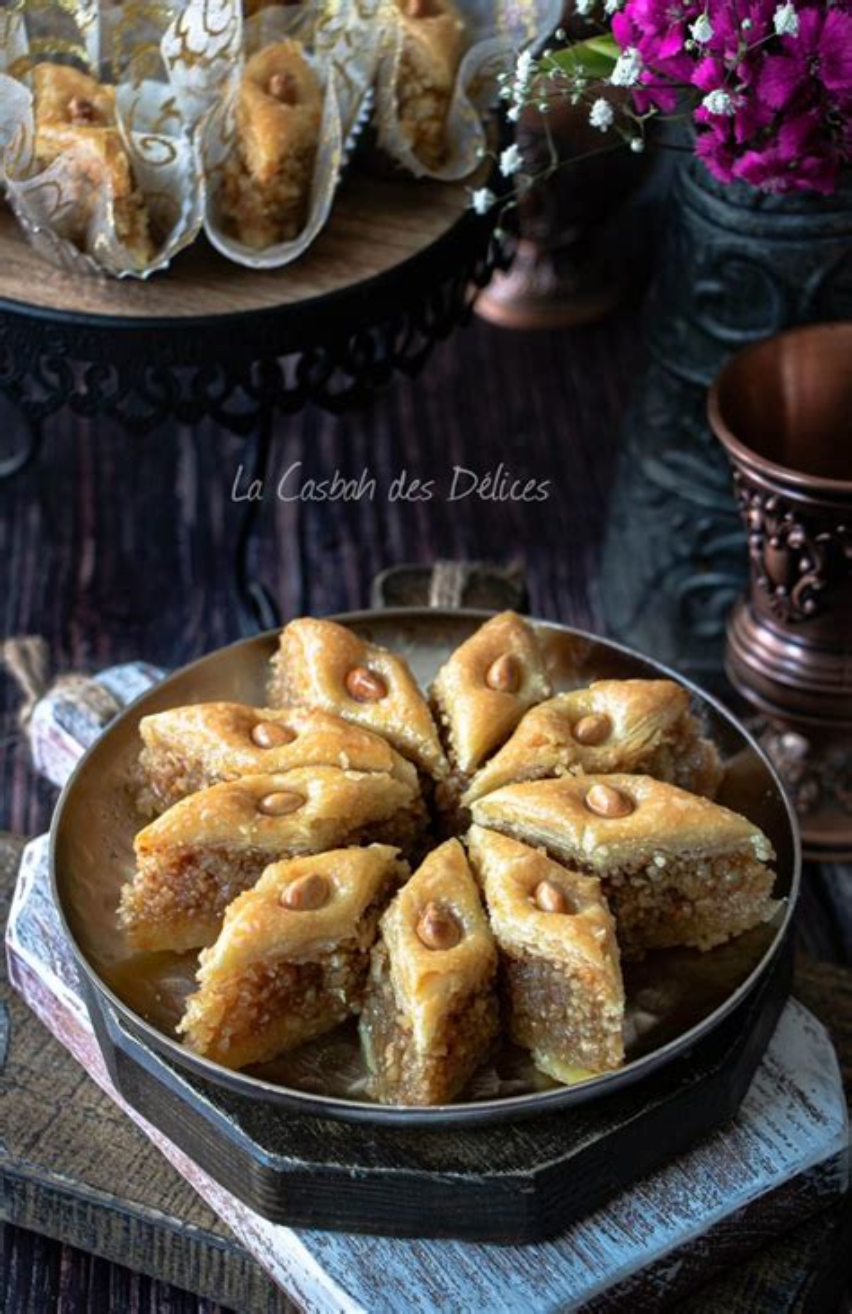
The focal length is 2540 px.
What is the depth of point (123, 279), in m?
0.837
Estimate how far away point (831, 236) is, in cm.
90.3
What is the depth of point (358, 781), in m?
0.701
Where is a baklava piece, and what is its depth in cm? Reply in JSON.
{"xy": [647, 854], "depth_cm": 69.0}
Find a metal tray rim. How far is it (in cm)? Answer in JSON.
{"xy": [475, 1108], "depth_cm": 65.3}
